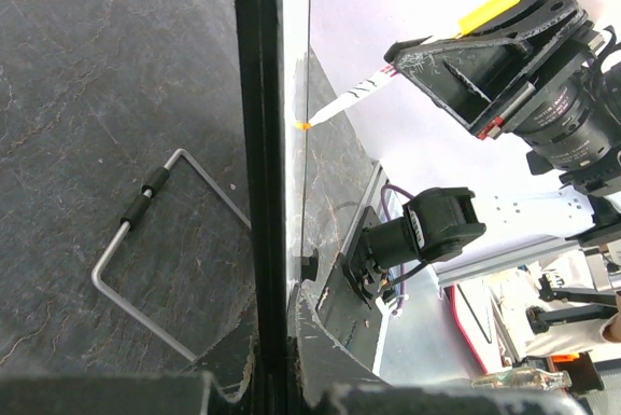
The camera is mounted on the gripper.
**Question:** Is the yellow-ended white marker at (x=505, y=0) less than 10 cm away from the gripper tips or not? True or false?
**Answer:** False.

